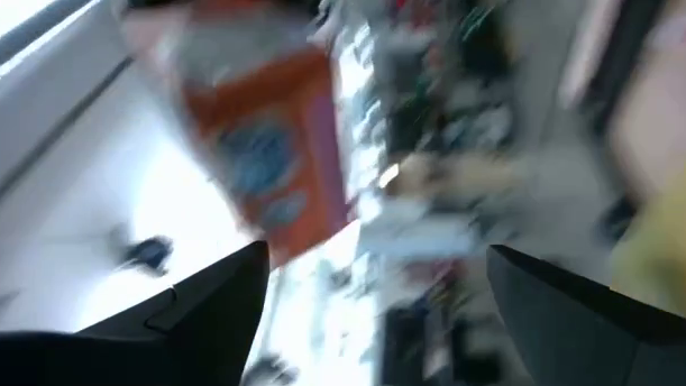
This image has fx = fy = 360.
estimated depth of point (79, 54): 2.23 metres
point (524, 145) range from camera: 3.64 metres
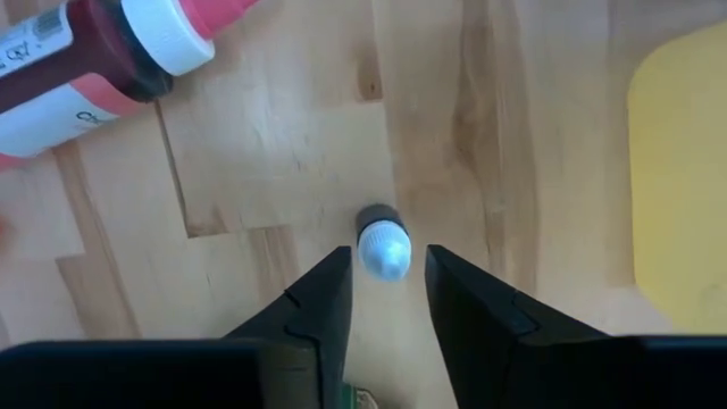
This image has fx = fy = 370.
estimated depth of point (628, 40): 0.14 metres
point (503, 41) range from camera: 0.14 metres
